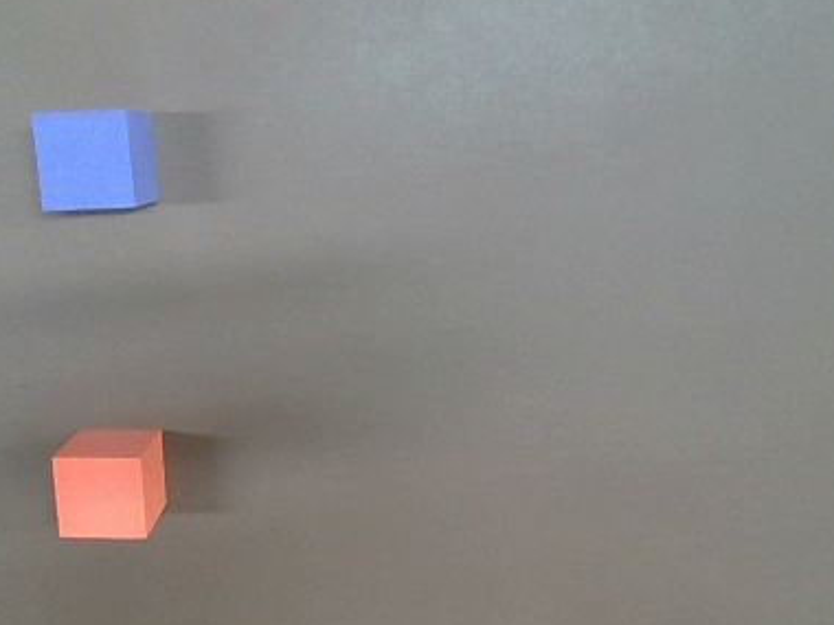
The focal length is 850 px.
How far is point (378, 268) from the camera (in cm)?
59.7
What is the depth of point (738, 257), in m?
0.585
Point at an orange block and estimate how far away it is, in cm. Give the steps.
Location: (108, 470)
Opposite edges: (55, 484), (163, 484)
Span in the image = 163 - 55 = 108 px
True span ≈ 7.5 cm
Distance from the camera = focal length × true span / span in the image = 850 × 7.5 / 108 = 59.0 cm
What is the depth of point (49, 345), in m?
0.622
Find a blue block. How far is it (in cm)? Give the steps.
Location: (93, 152)
Opposite edges: (39, 162), (155, 158)
Span in the image = √((155 - 39)² + (162 - 158)²) = 116 px
True span ≈ 7.3 cm
Distance from the camera = focal length × true span / span in the image = 850 × 7.3 / 116 = 53.5 cm
